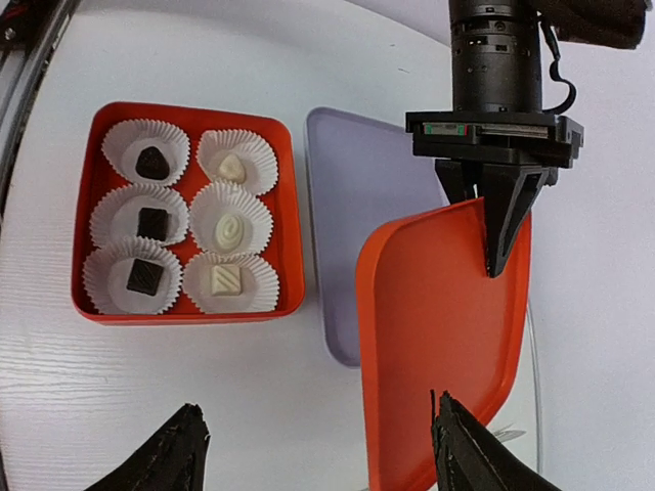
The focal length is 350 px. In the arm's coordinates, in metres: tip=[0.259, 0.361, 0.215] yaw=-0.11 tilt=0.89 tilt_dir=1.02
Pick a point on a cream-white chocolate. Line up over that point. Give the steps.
Cream-white chocolate: at (230, 226)
Spot straight below the gripper: (199, 377)
Gap right in the image ~ 0.018 m
Gap up in the image ~ 0.137 m
Image right, in the arm's axes = (cos(yaw), sin(yaw)) = (cos(-0.11), sin(-0.11)) = (0.994, -0.110)
Image up, in the arm's axes = (-sin(yaw), cos(yaw)) = (0.110, 0.994)
Move = gap right * image right + gap up * image up = 0.018 * (0.994, -0.110) + 0.137 * (0.110, 0.994) = (0.033, 0.134) m
Target = tip + move = (0.259, 0.361) + (0.033, 0.134) = (0.292, 0.495) m
Distance to move = sqrt(0.033**2 + 0.134**2) = 0.138 m
Lined up already (within 0.02 m)? 0.138 >= 0.02, so no
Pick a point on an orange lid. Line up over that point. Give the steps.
Orange lid: at (440, 327)
Spot straight below the gripper: (199, 377)
Gap right in the image ~ 0.089 m
Gap up in the image ~ 0.033 m
Image right, in the arm's axes = (cos(yaw), sin(yaw)) = (cos(-0.11), sin(-0.11)) = (0.994, -0.110)
Image up, in the arm's axes = (-sin(yaw), cos(yaw)) = (0.110, 0.994)
Move = gap right * image right + gap up * image up = 0.089 * (0.994, -0.110) + 0.033 * (0.110, 0.994) = (0.092, 0.023) m
Target = tip + move = (0.259, 0.361) + (0.092, 0.023) = (0.351, 0.384) m
Distance to move = sqrt(0.092**2 + 0.023**2) = 0.095 m
Lined up already (within 0.02 m)? 0.095 >= 0.02, so no
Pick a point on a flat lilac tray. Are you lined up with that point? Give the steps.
Flat lilac tray: at (363, 205)
Spot straight below the gripper: (199, 377)
Gap right in the image ~ 0.175 m
Gap up in the image ~ 0.193 m
Image right, in the arm's axes = (cos(yaw), sin(yaw)) = (cos(-0.11), sin(-0.11)) = (0.994, -0.110)
Image up, in the arm's axes = (-sin(yaw), cos(yaw)) = (0.110, 0.994)
Move = gap right * image right + gap up * image up = 0.175 * (0.994, -0.110) + 0.193 * (0.110, 0.994) = (0.195, 0.173) m
Target = tip + move = (0.259, 0.361) + (0.195, 0.173) = (0.454, 0.534) m
Distance to move = sqrt(0.195**2 + 0.173**2) = 0.261 m
Lined up (within 0.02 m)? 0.261 >= 0.02, so no
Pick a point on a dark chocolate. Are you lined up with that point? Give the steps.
Dark chocolate: at (151, 222)
Spot straight below the gripper: (199, 377)
Gap right in the image ~ -0.054 m
Gap up in the image ~ 0.130 m
Image right, in the arm's axes = (cos(yaw), sin(yaw)) = (cos(-0.11), sin(-0.11)) = (0.994, -0.110)
Image up, in the arm's axes = (-sin(yaw), cos(yaw)) = (0.110, 0.994)
Move = gap right * image right + gap up * image up = -0.054 * (0.994, -0.110) + 0.130 * (0.110, 0.994) = (-0.039, 0.135) m
Target = tip + move = (0.259, 0.361) + (-0.039, 0.135) = (0.220, 0.496) m
Distance to move = sqrt((-0.039)**2 + 0.135**2) = 0.141 m
Lined up (within 0.02 m)? 0.141 >= 0.02, so no
